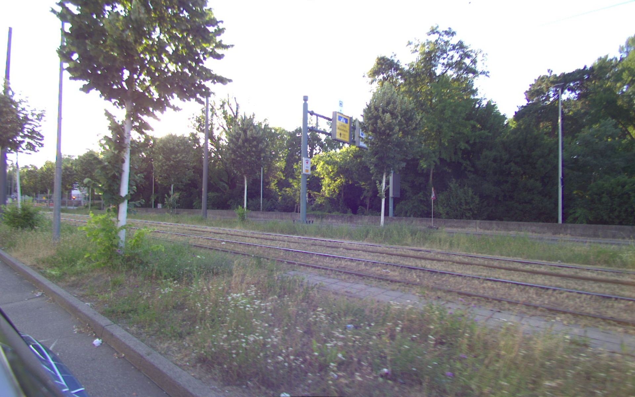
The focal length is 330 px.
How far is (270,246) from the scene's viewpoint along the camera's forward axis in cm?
1063

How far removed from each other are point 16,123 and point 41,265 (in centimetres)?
935

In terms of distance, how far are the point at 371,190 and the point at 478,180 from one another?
892 cm

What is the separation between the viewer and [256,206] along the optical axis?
3847 centimetres

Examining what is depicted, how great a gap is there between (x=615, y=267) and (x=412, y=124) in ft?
28.9

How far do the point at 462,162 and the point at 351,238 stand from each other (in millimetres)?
17556

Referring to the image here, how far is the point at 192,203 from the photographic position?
48457mm

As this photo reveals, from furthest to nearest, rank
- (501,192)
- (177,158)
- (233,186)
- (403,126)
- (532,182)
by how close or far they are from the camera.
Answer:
(233,186) > (177,158) > (501,192) > (532,182) > (403,126)

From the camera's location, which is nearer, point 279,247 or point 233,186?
point 279,247

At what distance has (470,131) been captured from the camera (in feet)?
81.7

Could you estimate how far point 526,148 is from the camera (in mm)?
22353

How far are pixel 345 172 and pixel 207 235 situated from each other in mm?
19760

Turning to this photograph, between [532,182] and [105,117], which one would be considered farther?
[532,182]

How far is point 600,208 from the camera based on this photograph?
19383mm

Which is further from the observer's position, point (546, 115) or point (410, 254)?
point (546, 115)

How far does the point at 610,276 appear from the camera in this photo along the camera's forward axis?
701 centimetres

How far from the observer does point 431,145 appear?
87.5 feet

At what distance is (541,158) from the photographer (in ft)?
71.1

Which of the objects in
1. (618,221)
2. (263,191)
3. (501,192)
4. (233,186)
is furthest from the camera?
(233,186)

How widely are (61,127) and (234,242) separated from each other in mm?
5979

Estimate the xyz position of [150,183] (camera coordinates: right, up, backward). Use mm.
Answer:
(-27443, 2306, -55850)

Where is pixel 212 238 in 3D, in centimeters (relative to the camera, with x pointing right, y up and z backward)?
(-395, -155, -1297)

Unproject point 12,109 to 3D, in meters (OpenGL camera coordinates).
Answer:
(-11.33, 3.24, -12.44)
